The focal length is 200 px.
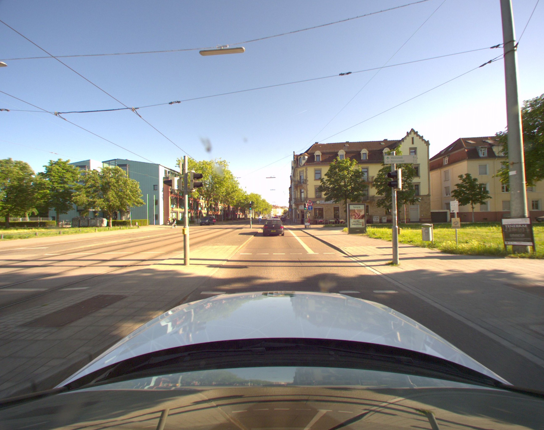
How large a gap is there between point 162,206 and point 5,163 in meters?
22.2

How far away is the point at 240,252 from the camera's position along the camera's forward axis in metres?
8.99

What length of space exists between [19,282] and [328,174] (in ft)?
84.4

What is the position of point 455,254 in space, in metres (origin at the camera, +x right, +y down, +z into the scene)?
(6.22, 1.40, 7.03)

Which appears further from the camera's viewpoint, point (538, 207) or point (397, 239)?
point (538, 207)

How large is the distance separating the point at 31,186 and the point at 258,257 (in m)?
46.9

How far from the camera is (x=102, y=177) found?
29.7 metres

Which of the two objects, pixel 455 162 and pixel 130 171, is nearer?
pixel 455 162

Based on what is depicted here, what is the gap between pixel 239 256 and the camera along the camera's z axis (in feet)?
26.3

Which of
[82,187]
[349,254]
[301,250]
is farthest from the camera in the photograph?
[82,187]

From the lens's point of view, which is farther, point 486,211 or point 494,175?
point 486,211

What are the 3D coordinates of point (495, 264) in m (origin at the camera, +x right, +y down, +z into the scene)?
(6.16, 1.40, 5.71)

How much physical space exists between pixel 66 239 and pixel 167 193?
1162 inches

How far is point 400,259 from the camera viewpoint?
6.80 m

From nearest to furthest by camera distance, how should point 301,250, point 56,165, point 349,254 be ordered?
point 349,254
point 301,250
point 56,165

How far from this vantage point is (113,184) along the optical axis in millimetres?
29260

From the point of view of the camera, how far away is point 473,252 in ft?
23.0

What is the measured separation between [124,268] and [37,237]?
19779 mm

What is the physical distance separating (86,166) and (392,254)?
61.2 metres

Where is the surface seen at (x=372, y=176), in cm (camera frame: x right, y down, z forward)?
(1832, -699, 3880)

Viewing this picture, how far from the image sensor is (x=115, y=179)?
2945 centimetres

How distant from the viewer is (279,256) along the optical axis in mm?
7926

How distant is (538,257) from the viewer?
20.3ft
